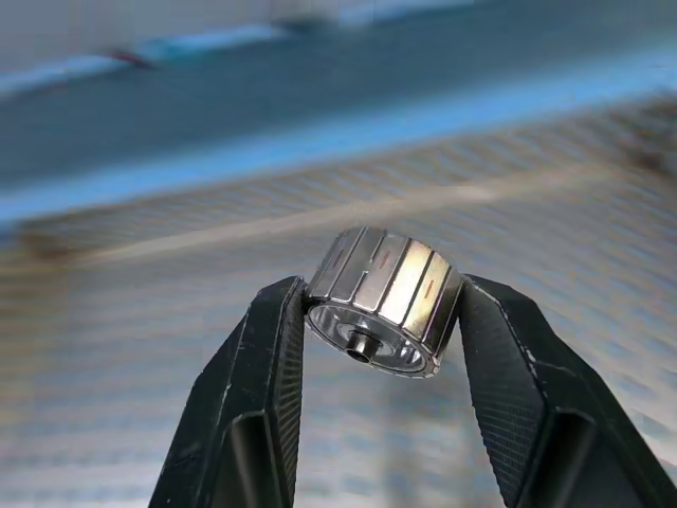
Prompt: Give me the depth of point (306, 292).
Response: Approx. 3.8 in.

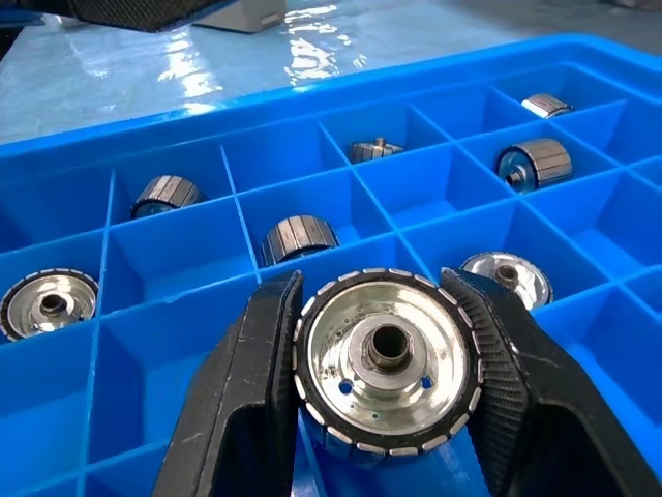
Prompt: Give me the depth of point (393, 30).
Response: Approx. 17.1 in.

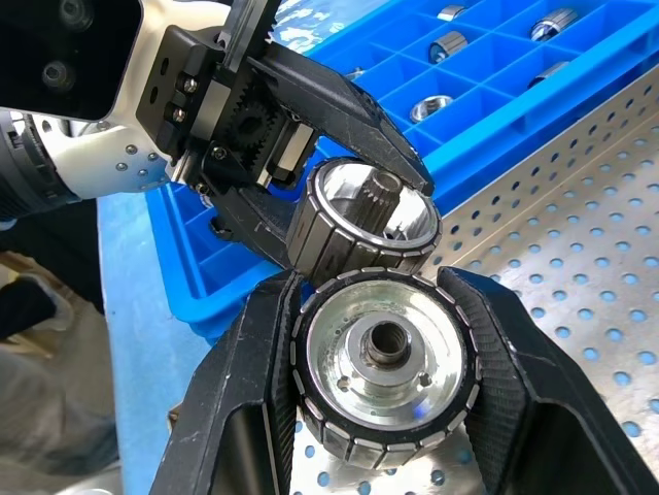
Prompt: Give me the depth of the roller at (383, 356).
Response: Approx. 2.8 in.

